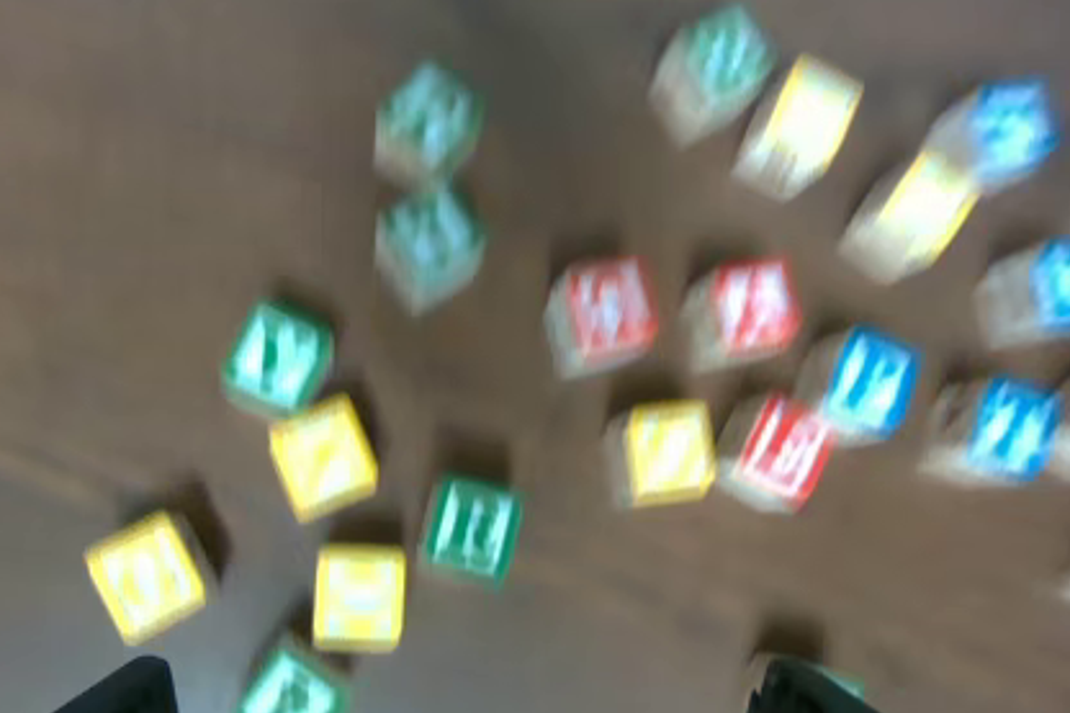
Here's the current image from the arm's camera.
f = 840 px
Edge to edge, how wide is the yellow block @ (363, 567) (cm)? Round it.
Roughly 3 centimetres
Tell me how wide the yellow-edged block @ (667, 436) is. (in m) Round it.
Roughly 0.03 metres
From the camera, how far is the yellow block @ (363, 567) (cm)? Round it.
Roughly 29 centimetres
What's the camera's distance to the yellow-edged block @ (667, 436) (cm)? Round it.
Roughly 30 centimetres
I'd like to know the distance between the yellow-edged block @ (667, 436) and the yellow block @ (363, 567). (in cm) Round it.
Roughly 12 centimetres
